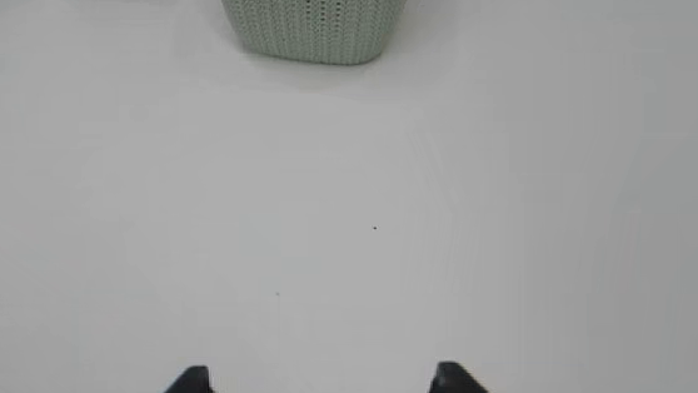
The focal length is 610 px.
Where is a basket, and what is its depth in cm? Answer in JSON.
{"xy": [312, 25], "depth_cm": 44.4}
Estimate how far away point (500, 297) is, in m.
0.38
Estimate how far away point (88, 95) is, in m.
0.47
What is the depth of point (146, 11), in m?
0.53
